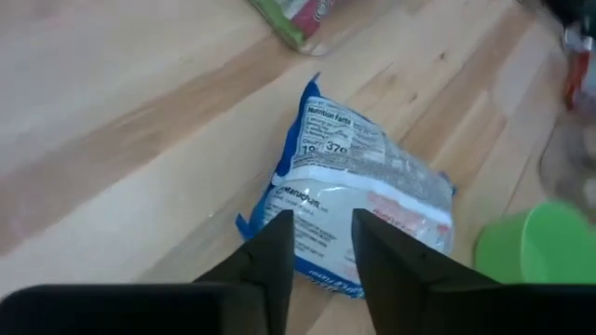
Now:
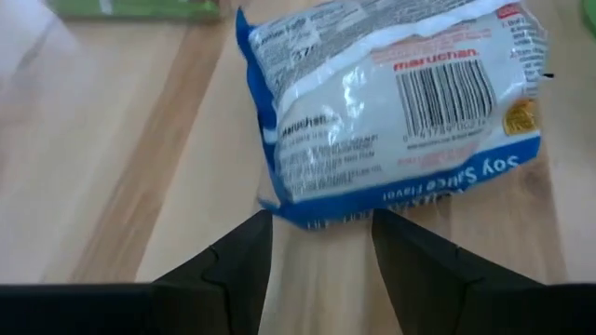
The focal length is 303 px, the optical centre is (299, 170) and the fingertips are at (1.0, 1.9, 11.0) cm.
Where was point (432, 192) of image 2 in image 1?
[335, 286]
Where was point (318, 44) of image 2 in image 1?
[346, 151]
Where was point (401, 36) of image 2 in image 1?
[390, 196]
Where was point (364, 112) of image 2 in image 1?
[340, 220]
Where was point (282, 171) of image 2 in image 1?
[268, 211]
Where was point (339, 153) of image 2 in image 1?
[309, 230]
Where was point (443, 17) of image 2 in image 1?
[416, 203]
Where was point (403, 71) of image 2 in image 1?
[377, 215]
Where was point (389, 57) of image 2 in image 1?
[376, 202]
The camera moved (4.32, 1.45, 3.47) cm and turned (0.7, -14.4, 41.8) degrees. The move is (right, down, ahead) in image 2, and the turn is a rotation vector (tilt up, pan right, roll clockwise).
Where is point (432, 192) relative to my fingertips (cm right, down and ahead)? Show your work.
Match in image 1: (335, 286)
Lens distortion: small
Without the rotation = (335, 286) rotated by (-0.7, 14.4, -41.8) degrees = (489, 214)
Shift in x = 489 - 432 = 57 px
Pixels from centre = 489 - 299 = 190 px
Depth = (focal length * move right - pixels from centre * move ahead) / shift = (303 * 4.32 - 190 * 3.47) / 57 = (1308.96 - 659.3) / 57 = 649.66 / 57 = 11.4 cm
Right of the camera = (x - centre x) * depth / focal length = (432 - 299) * 11.4 / 303 = 5.0 cm
Down from the camera = (y - centre y) * depth / focal length = (192 - 170) * 11.4 / 303 = 0.8 cm
From the fingertips = (right, down, depth) - fingertips = (5.0, 0.8, 11.4) - (1.0, 1.9, 11.0) = (4.0, -1.1, 0.4) cm
Between the fingers? maybe
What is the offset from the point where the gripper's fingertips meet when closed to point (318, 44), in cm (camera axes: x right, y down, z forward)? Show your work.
Match in image 1: (346, 151)
Lens distortion: small
Without the rotation = (346, 151) rotated by (-0.7, 14.4, -41.8) degrees = (396, 97)
Shift in x = 396 - 318 = 78 px
Pixels from centre = 396 - 299 = 97 px
Depth = (focal length * move right - pixels from centre * move ahead) / shift = (303 * 4.32 - 97 * 3.47) / 78 = (1308.96 - 336.59) / 78 = 972.37 / 78 = 12.5 cm
Right of the camera = (x - centre x) * depth / focal length = (318 - 299) * 12.5 / 303 = 0.8 cm
Down from the camera = (y - centre y) * depth / focal length = (44 - 170) * 12.5 / 303 = -5.2 cm
From the fingertips = (right, down, depth) - fingertips = (0.8, -5.2, 12.5) - (1.0, 1.9, 11.0) = (-0.2, -7.1, 1.5) cm
Between the fingers? no
